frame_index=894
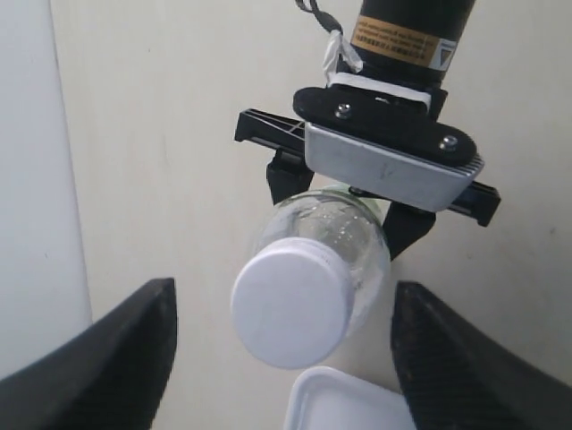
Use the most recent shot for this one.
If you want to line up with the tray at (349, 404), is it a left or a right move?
Right
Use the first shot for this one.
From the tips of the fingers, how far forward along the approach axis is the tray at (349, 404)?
About 17.5 cm
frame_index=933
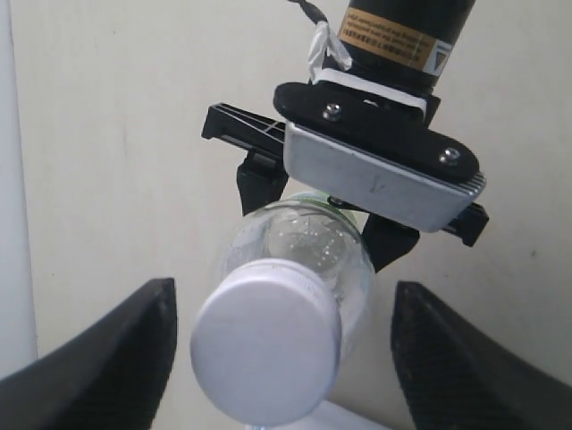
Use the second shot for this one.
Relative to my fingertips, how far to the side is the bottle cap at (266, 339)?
Left by 0.6 cm
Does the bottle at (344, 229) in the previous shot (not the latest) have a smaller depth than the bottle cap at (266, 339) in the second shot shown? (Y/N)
N
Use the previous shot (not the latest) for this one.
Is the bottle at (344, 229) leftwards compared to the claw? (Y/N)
N
